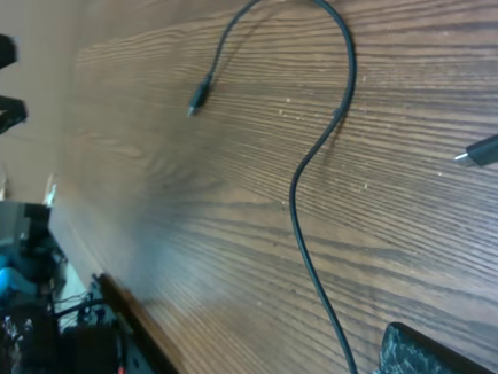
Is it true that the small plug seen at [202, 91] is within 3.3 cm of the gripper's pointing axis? yes
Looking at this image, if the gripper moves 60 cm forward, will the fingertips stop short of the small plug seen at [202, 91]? no
